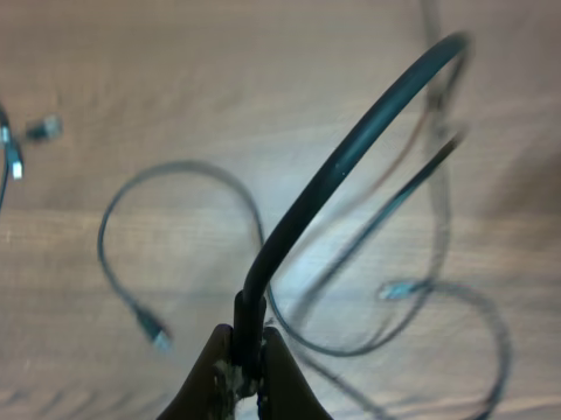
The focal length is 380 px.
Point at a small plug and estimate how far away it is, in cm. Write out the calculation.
Pixel: (153, 328)
Edges: (140, 308), (168, 350)
Size in pixels = sqrt((168 - 140)^2 + (350 - 308)^2) = 50 px
Actual size: about 4.6 cm
Distance = focal length * actual size / size in pixels = 380 * 4.6 / 50 = 35.0 cm
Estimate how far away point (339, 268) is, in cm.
36.0
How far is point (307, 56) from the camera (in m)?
0.397
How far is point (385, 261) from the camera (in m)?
0.362
